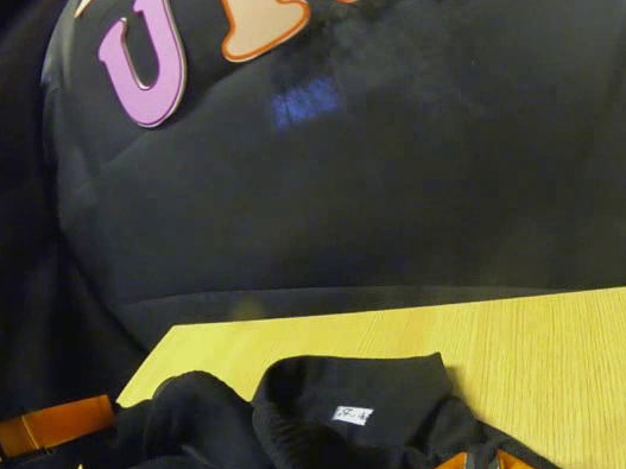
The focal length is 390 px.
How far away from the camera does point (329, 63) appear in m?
0.371

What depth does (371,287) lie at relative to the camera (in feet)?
1.538

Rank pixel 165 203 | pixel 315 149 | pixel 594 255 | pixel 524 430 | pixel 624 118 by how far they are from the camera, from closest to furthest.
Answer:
pixel 524 430 → pixel 624 118 → pixel 594 255 → pixel 315 149 → pixel 165 203

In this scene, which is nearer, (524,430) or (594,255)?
(524,430)

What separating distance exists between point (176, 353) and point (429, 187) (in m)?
0.420

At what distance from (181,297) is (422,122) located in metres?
0.533

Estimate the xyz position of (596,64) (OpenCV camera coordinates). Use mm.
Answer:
(211, -185, 247)

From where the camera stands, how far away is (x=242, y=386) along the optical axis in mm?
382

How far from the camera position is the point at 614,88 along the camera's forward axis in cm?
24.6

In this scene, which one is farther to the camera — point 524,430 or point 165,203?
point 165,203

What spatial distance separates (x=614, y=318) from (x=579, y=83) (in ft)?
0.778

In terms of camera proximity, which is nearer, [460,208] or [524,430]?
[524,430]

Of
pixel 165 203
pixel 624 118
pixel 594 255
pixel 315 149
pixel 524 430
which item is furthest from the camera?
pixel 165 203

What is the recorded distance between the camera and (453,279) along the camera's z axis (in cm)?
40.9

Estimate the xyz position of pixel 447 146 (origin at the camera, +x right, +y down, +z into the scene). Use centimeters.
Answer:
(11.9, -9.8, 35.2)

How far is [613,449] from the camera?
14.5 cm

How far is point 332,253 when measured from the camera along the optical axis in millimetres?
474

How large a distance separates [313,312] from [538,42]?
446 millimetres

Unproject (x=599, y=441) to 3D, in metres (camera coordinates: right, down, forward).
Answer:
(0.163, 0.138, 0.155)

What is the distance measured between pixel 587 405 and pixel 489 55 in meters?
0.334

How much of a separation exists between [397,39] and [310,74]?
0.097 m

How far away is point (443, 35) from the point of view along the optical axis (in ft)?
1.003

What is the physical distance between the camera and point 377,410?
9.68 inches
